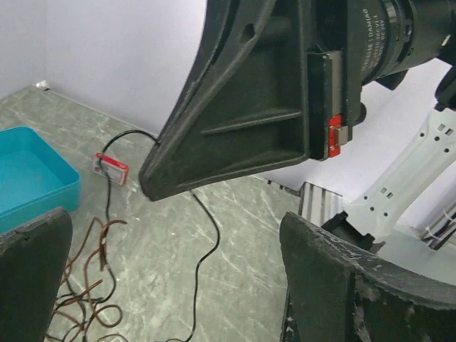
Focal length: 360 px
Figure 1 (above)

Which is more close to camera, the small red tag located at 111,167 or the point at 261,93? the point at 261,93
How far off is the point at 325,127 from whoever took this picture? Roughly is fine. about 170 mm
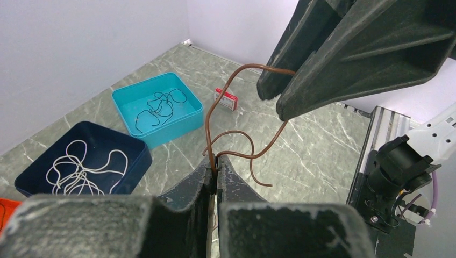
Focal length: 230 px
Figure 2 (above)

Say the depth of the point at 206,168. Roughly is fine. about 113 mm
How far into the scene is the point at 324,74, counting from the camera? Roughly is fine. about 99 mm
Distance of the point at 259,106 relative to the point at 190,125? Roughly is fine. about 211 mm
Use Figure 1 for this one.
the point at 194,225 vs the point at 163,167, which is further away the point at 194,225
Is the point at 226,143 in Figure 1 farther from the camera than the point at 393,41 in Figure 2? yes
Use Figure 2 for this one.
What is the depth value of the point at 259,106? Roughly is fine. about 670 mm
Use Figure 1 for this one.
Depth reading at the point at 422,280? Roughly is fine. about 85 mm
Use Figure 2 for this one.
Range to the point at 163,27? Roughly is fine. about 784 mm
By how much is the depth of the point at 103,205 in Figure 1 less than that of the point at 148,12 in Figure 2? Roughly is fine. 94 mm
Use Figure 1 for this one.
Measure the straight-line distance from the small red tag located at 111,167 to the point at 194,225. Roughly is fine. about 188 mm
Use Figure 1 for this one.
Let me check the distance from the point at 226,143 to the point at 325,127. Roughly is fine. about 46 mm
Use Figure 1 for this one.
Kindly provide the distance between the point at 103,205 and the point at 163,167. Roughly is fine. about 502 mm
